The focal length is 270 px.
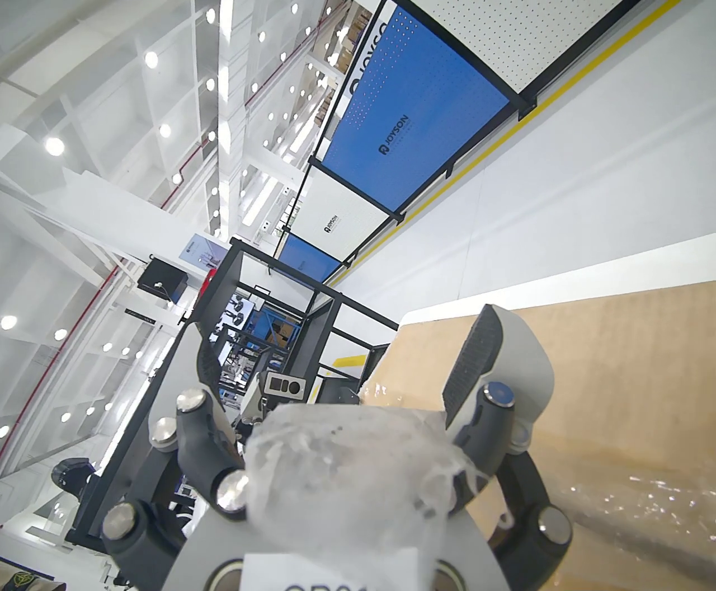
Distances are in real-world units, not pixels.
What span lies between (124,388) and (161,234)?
318.7cm

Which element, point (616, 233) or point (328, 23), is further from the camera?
point (328, 23)

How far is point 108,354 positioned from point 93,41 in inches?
169.72

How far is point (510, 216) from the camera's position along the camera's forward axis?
1.397m

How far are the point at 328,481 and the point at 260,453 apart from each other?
17 mm

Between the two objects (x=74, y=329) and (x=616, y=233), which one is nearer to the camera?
(x=616, y=233)

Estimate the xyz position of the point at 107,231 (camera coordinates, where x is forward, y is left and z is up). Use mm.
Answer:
(2678, 2505, 660)

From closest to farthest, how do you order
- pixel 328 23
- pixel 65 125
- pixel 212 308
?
pixel 212 308 → pixel 65 125 → pixel 328 23

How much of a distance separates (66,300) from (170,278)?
2297mm

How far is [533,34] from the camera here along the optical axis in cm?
139.8

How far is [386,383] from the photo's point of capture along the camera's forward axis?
1.085ft

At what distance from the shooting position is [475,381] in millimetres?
77

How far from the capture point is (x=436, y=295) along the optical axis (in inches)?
65.48

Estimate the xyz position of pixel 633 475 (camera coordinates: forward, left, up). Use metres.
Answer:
(0.105, -0.123, -0.078)

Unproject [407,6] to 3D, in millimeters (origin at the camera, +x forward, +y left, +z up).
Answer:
(1435, -335, 1689)

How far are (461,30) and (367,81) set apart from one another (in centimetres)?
64.8

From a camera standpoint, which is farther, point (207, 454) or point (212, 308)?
point (212, 308)

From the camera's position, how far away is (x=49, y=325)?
346.0cm

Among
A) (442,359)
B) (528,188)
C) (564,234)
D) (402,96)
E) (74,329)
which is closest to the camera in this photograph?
(442,359)

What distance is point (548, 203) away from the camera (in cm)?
120.7

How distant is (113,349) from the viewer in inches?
172.17

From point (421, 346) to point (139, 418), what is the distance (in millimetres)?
621

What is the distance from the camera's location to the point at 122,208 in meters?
2.766
